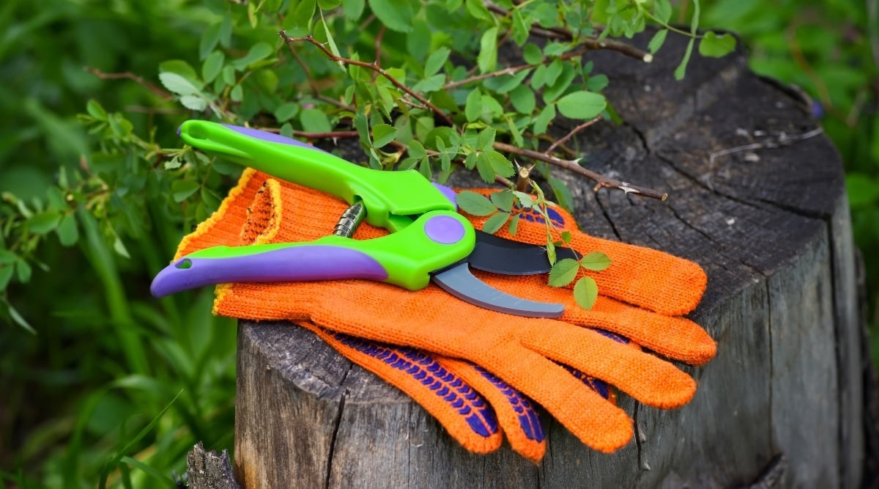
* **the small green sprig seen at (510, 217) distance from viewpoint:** 593 mm.
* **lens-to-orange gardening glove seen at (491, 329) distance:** 547 mm.
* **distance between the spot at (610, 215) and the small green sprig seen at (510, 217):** 83 mm.
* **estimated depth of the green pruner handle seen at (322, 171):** 598 mm.
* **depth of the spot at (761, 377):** 667 mm.
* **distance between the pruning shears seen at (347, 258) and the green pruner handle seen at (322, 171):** 57 mm.
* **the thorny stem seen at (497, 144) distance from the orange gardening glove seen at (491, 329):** 124 mm.
